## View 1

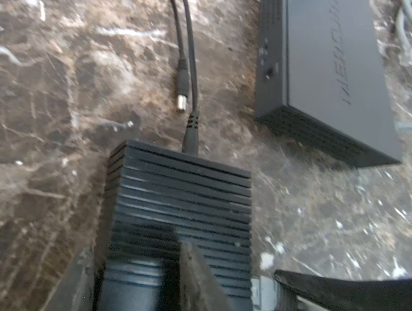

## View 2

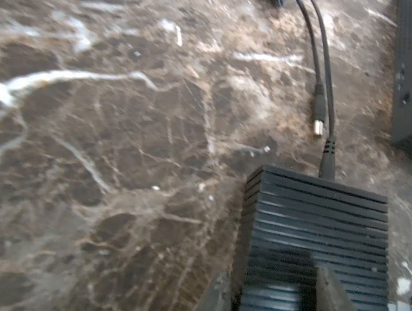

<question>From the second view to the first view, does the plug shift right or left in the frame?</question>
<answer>left</answer>
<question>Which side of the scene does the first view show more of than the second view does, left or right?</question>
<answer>right</answer>
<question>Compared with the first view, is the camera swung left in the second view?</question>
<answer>yes</answer>
